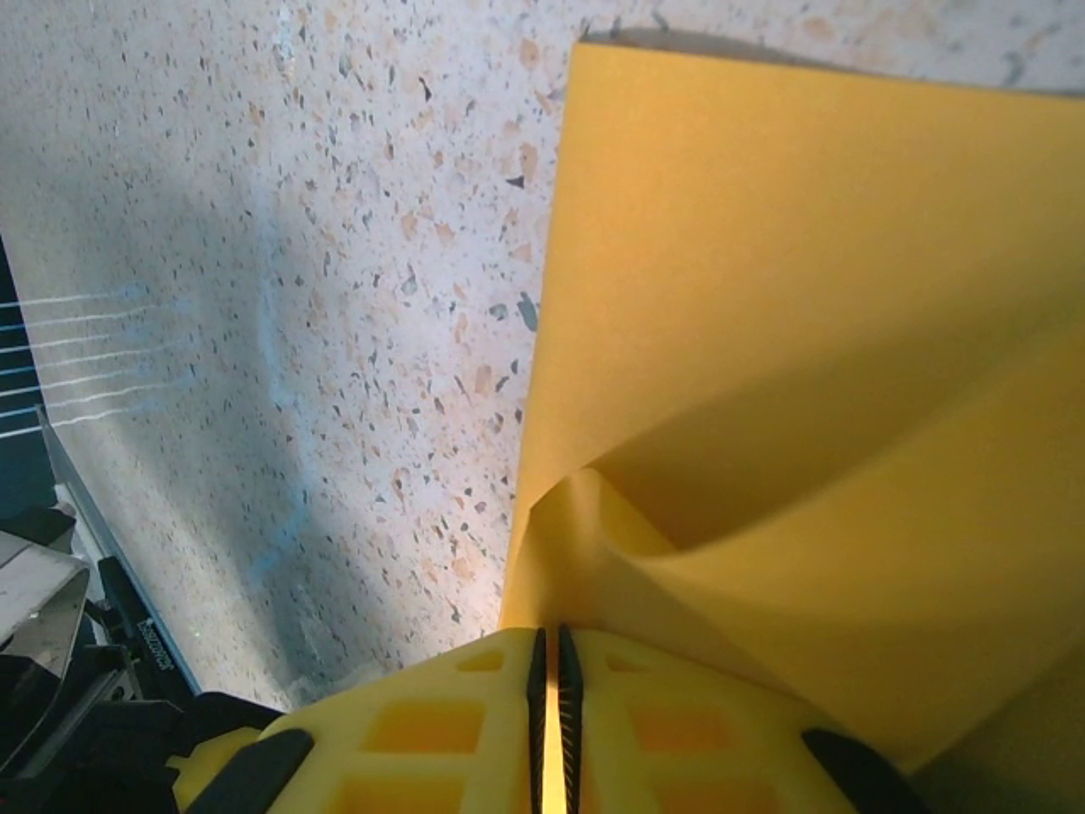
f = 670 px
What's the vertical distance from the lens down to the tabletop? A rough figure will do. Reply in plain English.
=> The lens's height over the tabletop is 2 in.
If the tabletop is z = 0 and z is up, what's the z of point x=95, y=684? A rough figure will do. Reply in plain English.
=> Point x=95, y=684 is 2 in above the tabletop.
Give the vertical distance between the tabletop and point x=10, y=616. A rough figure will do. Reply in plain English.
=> Relative to the tabletop, the height of point x=10, y=616 is 2 in.
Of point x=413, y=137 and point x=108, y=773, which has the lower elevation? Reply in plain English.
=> The one that's lower is point x=413, y=137.
